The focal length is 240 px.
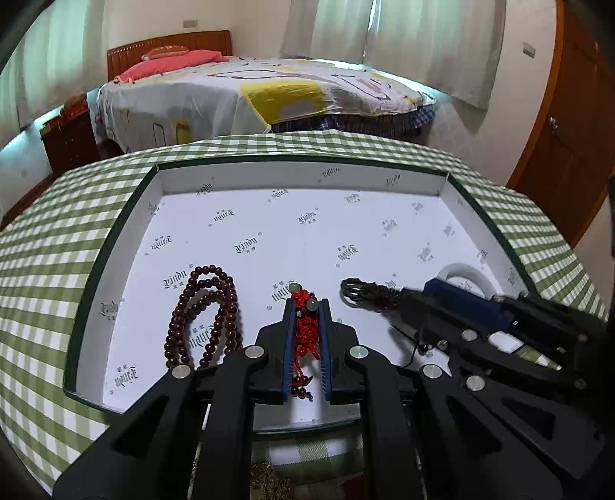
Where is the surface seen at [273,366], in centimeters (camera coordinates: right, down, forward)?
(-1.1, 4.0, 7.3)

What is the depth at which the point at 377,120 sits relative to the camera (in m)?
0.746

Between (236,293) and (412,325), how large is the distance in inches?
4.14

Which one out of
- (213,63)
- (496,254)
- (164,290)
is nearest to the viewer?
(164,290)

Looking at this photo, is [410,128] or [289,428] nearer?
[289,428]

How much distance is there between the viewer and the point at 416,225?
0.216 meters

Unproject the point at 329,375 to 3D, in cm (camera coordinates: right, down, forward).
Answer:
(0.7, 4.3, 7.1)

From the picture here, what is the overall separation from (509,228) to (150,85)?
977mm

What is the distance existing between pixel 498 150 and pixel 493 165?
11.7cm

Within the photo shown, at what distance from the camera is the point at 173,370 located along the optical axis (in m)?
0.062

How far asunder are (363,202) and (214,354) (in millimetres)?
189

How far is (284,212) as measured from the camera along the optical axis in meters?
0.205

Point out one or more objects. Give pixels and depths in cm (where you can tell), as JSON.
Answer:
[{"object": "red knotted charm", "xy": [305, 326], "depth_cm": 12.0}, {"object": "dark bead necklace", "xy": [207, 307]}, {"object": "white tray", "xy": [238, 215], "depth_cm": 19.7}, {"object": "checked tablecloth", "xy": [47, 246]}]

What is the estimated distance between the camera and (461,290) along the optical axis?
11.3 centimetres

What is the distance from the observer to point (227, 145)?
31.8 cm

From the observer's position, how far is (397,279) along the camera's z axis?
16.9cm

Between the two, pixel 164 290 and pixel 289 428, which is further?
pixel 164 290

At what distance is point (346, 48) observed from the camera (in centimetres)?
121.8
